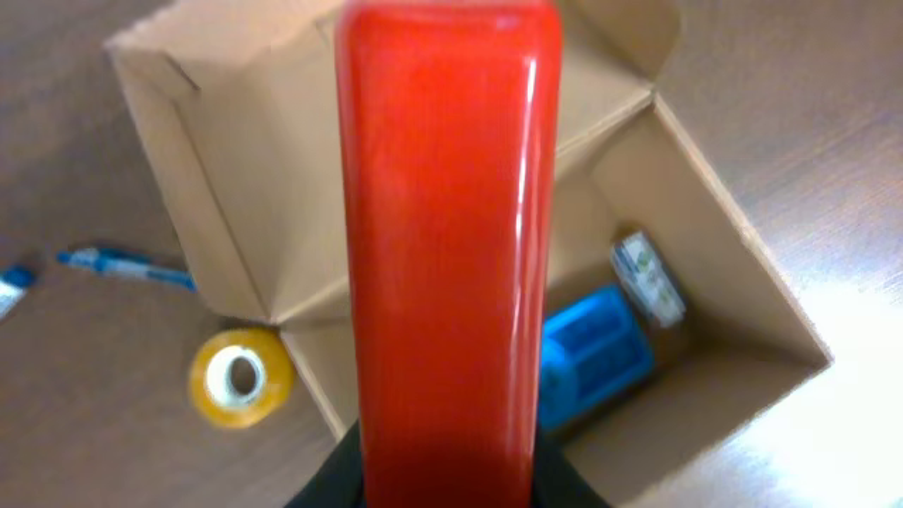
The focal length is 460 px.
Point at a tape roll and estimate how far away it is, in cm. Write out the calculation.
Location: (243, 369)
Opposite edges: (218, 335), (260, 418)
Size in the image = sqrt((260 - 218)^2 + (418 - 335)^2) = 93 px
True size ≈ 5.5 cm
Depth = focal length * true size / size in the image = 460 * 5.5 / 93 = 27.2 cm
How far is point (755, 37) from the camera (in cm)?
30.6
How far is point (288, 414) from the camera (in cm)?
28.2
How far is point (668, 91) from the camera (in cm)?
30.3
